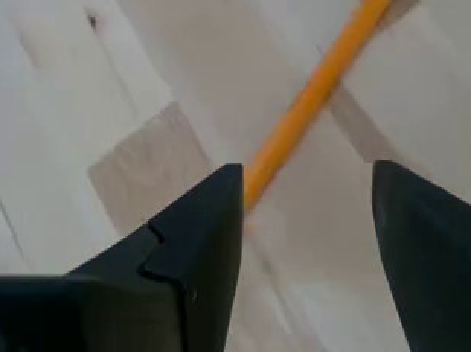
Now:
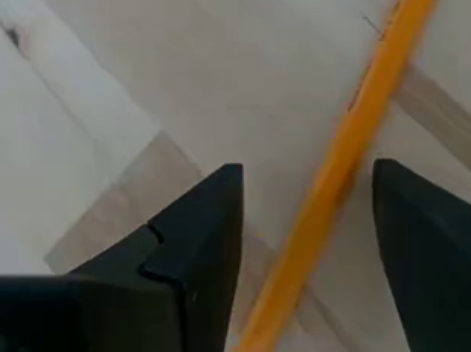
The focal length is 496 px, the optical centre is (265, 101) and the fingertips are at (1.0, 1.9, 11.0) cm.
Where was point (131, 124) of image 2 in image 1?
[156, 93]
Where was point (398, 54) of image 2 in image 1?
[331, 76]
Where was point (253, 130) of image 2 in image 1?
[233, 110]
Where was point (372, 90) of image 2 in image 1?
[311, 97]
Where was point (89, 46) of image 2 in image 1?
[139, 36]
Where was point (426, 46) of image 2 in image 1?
[353, 74]
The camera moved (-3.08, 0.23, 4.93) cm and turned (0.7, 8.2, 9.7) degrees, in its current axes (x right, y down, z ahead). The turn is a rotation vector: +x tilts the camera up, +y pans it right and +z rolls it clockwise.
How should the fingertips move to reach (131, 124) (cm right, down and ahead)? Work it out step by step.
In image 1: (156, 93)
Lens distortion: small
Corrected for the turn = (156, 93) rotated by (-0.7, -8.2, -9.7) degrees = (80, 124)
Shift in x = 80 - 131 = -51 px
Pixels from centre = 80 - 265 = -185 px
Depth = (focal length × move right - pixels from centre × move ahead) / shift = (496 × (-3.08) - (-185) × 4.93) / (-51) = (-1527.68 - (-912.05)) / (-51) = -615.63 / (-51) = 12.1 cm
Right of the camera = (x - centre x) × depth / focal length = (131 - 265) × 12.1 / 496 = -3.3 cm
Down from the camera = (y - centre y) × depth / focal length = (124 - 101) × 12.1 / 496 = 0.6 cm
Offset = (right, down, depth) - fingertips = (-3.3, 0.6, 12.1) - (1.0, 1.9, 11.0) = (-4.3, -1.3, 1.1) cm
Between the fingers? no
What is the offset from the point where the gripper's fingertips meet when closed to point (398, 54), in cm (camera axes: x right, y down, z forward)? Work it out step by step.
In image 1: (331, 76)
Lens distortion: small
Corrected for the turn = (331, 76) rotated by (-0.7, -8.2, -9.7) degrees = (255, 78)
Shift in x = 255 - 398 = -143 px
Pixels from centre = 255 - 265 = -10 px
Depth = (focal length × move right - pixels from centre × move ahead) / shift = (496 × (-3.08) - (-10) × 4.93) / (-143) = (-1527.68 - (-49.3)) / (-143) = -1478.38 / (-143) = 10.3 cm
Right of the camera = (x - centre x) × depth / focal length = (398 - 265) × 10.3 / 496 = 2.8 cm
Down from the camera = (y - centre y) × depth / focal length = (54 - 101) × 10.3 / 496 = -1.0 cm
Offset = (right, down, depth) - fingertips = (2.8, -1.0, 10.3) - (1.0, 1.9, 11.0) = (1.8, -2.9, -0.7) cm
Between the fingers? no
